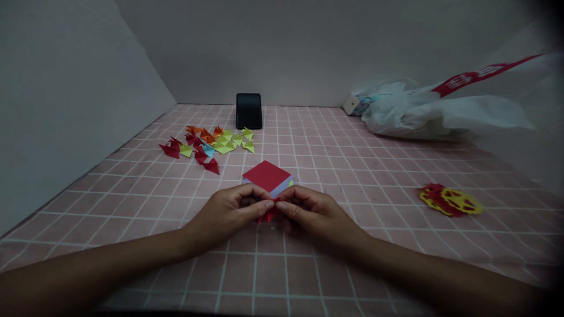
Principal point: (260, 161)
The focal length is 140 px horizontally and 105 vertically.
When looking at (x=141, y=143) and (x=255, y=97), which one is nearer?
(x=141, y=143)

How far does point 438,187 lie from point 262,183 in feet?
1.153

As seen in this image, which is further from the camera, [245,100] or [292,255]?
[245,100]

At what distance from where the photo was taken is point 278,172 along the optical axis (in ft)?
0.922

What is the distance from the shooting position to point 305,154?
0.336 meters

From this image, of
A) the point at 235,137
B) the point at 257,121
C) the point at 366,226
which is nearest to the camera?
the point at 366,226

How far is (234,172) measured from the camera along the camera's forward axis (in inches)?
11.56

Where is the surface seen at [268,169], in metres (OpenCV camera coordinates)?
(0.016, 0.022, 0.285)

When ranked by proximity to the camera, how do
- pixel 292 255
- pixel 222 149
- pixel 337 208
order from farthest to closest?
pixel 222 149 > pixel 292 255 > pixel 337 208

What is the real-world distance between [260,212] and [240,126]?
32.7cm

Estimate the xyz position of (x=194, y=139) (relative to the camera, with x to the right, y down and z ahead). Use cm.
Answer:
(-16.4, -7.1, 34.2)

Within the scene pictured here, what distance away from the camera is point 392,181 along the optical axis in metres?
0.284

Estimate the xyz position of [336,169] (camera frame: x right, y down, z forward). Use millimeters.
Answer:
(167, 23, 303)

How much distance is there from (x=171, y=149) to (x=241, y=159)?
171 mm

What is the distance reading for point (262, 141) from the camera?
37.1cm

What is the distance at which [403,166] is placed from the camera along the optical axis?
12.32 inches

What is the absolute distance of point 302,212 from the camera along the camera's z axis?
174mm

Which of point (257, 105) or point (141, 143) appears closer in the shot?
point (141, 143)

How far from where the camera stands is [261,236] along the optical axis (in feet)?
0.678

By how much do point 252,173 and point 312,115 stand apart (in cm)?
36.7

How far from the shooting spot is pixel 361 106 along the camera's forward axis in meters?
0.432

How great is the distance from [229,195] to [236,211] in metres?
0.027

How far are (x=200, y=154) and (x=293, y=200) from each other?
0.246m
